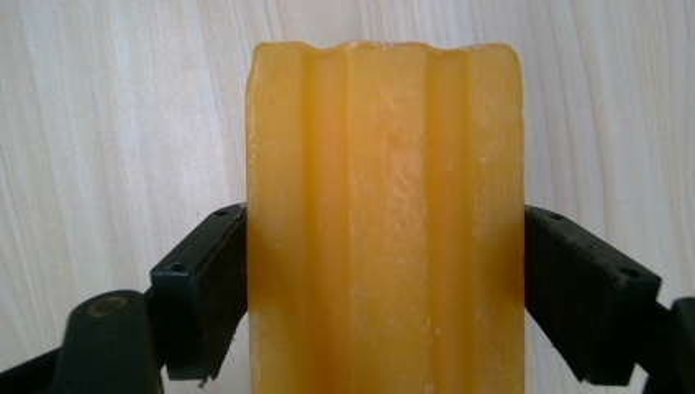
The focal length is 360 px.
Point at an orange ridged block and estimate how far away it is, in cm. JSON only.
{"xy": [384, 127], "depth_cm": 7.6}
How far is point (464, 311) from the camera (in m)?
0.078
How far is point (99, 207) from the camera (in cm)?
17.1
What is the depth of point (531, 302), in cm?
8.6
